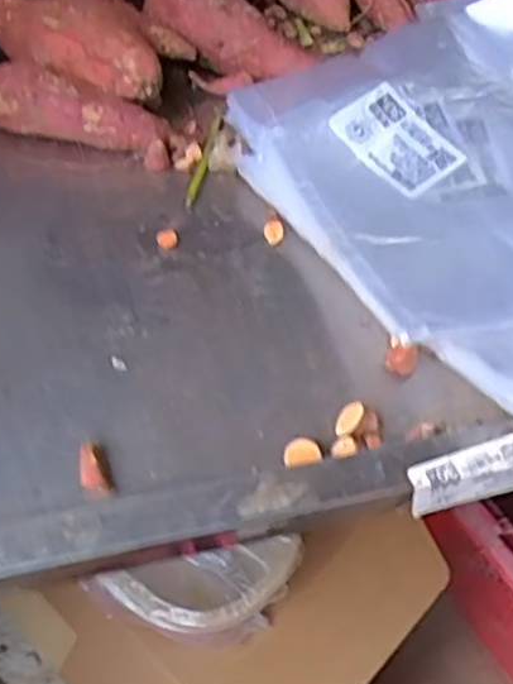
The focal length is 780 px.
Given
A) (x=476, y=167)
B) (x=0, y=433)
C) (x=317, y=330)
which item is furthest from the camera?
(x=476, y=167)

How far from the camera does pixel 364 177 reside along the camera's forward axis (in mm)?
383

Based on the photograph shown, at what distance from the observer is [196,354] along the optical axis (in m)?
0.33

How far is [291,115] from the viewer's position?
393 millimetres

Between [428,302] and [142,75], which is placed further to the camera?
[142,75]

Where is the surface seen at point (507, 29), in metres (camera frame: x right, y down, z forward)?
(0.143, -0.179, 0.454)

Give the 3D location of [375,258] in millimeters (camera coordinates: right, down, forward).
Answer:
(51, -36, 337)

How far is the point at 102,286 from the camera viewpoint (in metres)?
0.35

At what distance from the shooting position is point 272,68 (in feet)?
1.48

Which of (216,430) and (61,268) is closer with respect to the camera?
(216,430)

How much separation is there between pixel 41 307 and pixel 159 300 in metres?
0.06

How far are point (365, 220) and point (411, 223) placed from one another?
2.1cm

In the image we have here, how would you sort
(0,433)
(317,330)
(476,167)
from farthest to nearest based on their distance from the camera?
(476,167), (317,330), (0,433)

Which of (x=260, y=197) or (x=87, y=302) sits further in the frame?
(x=260, y=197)

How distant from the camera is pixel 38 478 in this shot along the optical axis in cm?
29.5

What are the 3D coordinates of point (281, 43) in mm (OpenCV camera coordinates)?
(14, -175, 451)

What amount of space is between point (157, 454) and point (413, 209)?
17.0cm

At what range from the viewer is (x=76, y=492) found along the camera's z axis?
29.3 cm

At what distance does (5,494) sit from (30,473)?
12 millimetres

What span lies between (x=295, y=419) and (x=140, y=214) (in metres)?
0.14

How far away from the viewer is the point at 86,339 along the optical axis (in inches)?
13.18

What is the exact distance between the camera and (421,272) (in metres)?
0.33

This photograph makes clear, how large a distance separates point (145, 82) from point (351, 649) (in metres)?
0.46
